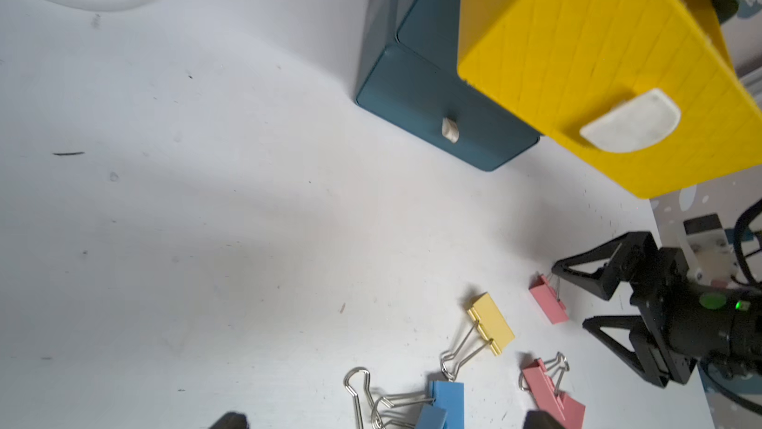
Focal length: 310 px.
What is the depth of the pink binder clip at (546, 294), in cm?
35.4
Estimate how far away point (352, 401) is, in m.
0.23
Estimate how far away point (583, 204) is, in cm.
50.4
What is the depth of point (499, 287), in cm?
34.8
